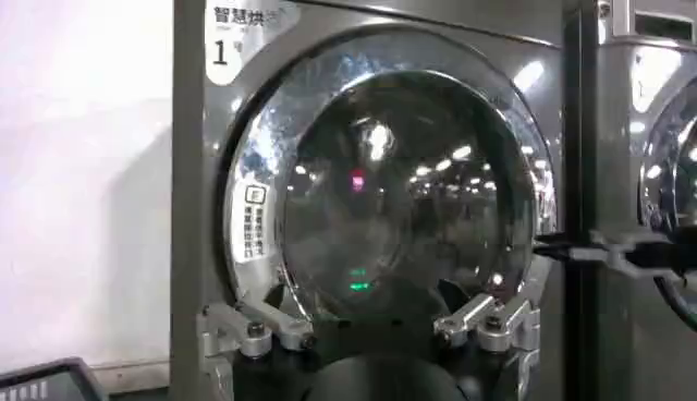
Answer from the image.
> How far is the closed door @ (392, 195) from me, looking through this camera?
Roughly 58.1 cm.
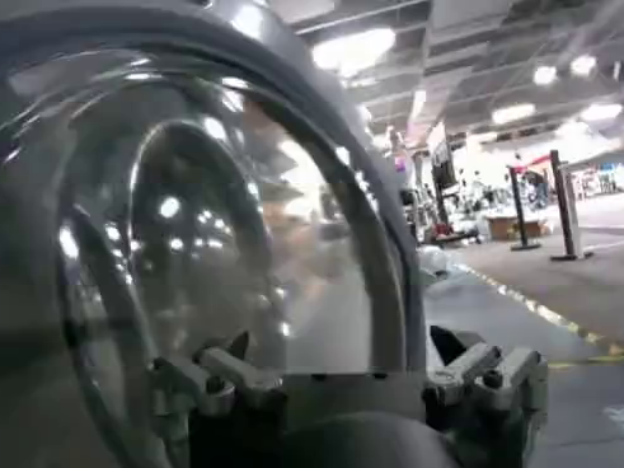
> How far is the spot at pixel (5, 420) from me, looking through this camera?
Roughly 23.7 cm.
